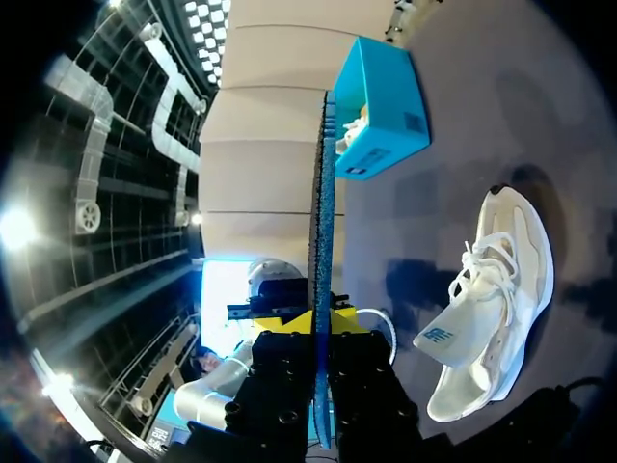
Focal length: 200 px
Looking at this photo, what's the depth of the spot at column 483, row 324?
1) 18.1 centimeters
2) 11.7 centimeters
2)
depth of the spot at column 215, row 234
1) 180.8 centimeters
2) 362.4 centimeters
1)
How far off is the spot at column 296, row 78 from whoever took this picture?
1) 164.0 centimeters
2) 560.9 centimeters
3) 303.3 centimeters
1)
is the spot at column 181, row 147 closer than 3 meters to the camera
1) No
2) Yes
1)
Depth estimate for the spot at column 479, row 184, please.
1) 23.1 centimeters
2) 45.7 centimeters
1)
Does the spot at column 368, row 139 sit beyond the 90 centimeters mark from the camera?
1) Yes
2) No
2)
